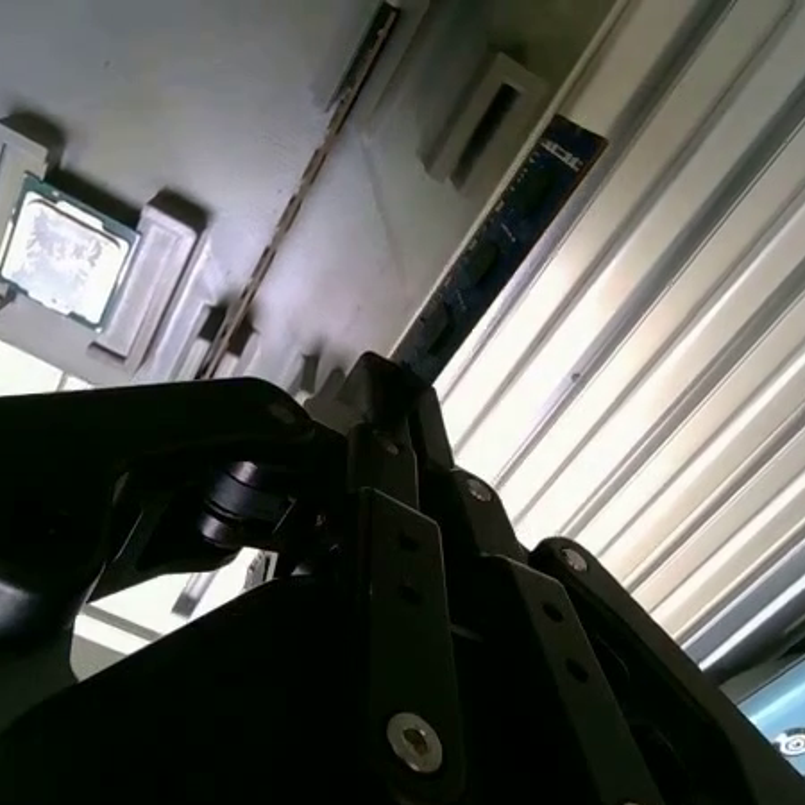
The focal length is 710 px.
A grasp on the square silver processor chip at (61, 254) requires a jaw opening of about 3.5 cm.
